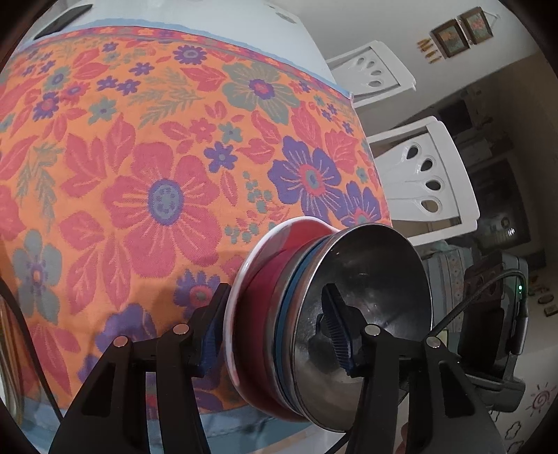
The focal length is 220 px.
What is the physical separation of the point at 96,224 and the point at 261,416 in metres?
0.206

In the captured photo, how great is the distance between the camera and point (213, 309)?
0.304 ft

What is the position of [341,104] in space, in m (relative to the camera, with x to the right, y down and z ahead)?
(0.127, -0.254, 0.354)

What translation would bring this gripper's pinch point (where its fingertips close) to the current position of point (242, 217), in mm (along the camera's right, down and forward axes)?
(-29, -48, 52)

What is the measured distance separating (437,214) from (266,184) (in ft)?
1.689

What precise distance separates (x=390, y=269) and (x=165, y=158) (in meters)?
0.197

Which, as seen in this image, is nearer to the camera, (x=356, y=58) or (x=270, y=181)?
(x=270, y=181)

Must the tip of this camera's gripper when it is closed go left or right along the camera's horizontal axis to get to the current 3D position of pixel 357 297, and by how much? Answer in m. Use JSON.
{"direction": "right", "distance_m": 0.061}

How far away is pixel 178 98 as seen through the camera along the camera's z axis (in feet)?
0.571

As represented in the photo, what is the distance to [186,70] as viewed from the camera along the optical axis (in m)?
0.186

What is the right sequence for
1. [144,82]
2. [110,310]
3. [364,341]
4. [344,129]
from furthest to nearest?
[344,129]
[144,82]
[110,310]
[364,341]

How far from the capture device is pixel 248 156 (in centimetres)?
20.3

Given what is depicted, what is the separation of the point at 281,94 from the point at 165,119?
0.176 m

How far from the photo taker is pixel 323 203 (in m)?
0.242

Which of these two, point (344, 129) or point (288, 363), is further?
point (344, 129)

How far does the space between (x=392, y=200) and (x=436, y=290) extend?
4.712 ft

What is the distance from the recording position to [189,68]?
19.0 cm

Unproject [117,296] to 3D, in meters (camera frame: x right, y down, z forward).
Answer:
(-0.109, 0.043, 0.113)

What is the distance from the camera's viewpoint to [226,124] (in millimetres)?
199

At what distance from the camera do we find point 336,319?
9.2 cm

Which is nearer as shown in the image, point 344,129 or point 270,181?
point 270,181

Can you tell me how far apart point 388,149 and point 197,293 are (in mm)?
683

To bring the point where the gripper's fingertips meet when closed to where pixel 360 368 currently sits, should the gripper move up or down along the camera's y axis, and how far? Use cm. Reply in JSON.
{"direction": "down", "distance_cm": 1.7}

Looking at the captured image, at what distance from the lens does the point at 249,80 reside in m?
0.239

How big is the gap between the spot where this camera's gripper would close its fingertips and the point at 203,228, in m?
0.075

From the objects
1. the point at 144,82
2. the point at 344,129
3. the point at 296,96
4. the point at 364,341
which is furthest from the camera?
the point at 344,129

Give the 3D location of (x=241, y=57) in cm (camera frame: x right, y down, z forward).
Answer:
(-5.4, -26.9, 24.4)
